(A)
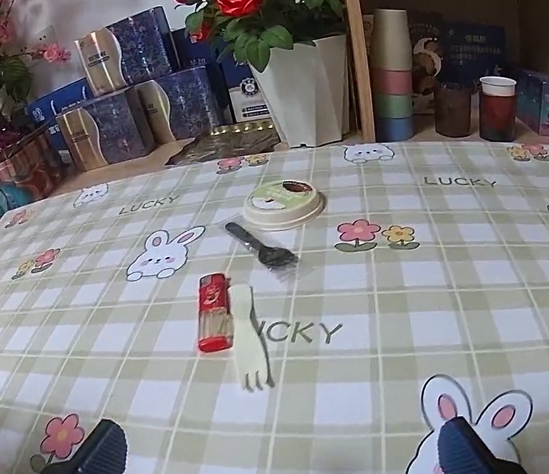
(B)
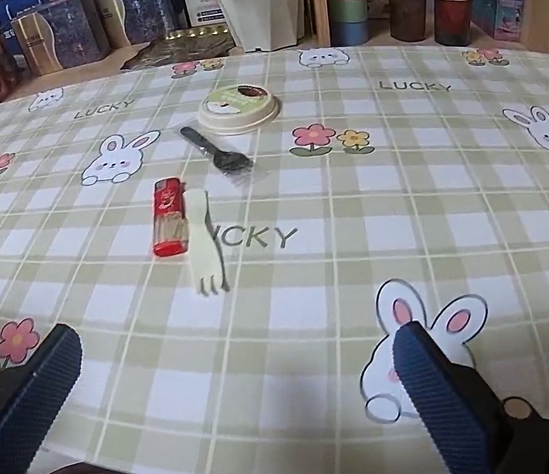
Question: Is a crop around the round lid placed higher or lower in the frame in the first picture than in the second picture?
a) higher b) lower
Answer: b

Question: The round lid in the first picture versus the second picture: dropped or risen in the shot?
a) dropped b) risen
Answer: a

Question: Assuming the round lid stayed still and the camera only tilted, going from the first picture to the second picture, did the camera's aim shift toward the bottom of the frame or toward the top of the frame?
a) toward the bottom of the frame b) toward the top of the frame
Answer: a

